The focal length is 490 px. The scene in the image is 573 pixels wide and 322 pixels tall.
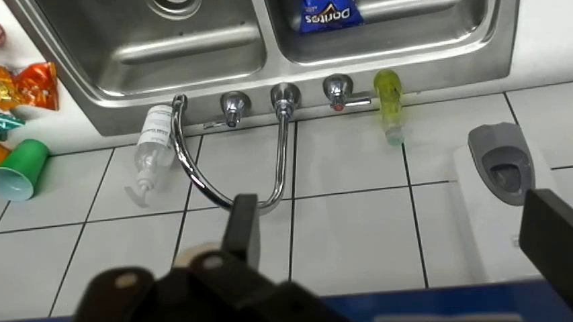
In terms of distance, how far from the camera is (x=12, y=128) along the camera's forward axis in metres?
1.013

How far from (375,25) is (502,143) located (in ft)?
1.084

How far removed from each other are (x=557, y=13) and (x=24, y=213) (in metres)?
1.035

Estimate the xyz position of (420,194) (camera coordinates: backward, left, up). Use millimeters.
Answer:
(-798, -218, -54)

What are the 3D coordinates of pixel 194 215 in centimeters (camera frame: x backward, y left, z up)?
(-88.7, 16.5, -9.7)

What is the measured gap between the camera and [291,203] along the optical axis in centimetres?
85.2

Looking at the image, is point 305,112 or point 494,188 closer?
point 494,188

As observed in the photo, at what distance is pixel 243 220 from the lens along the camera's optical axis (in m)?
0.138

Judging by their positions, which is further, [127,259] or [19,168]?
[19,168]

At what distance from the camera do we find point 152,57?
0.994m

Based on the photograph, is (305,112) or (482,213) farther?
(305,112)

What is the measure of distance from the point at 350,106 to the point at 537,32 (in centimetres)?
33.9

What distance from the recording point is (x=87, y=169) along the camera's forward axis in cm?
103.9

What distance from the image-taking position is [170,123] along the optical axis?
0.882 meters

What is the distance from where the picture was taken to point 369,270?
727 millimetres

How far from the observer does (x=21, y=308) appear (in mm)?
833

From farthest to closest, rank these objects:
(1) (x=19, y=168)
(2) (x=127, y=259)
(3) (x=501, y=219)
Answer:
1. (1) (x=19, y=168)
2. (2) (x=127, y=259)
3. (3) (x=501, y=219)

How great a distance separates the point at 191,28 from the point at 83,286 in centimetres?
51.1

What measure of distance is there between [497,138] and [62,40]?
740mm

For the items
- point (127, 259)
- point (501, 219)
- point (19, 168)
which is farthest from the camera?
point (19, 168)

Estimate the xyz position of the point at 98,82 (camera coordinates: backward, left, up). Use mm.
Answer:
(-965, 365, 154)

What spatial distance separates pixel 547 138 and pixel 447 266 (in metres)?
0.299

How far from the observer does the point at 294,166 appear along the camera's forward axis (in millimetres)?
906
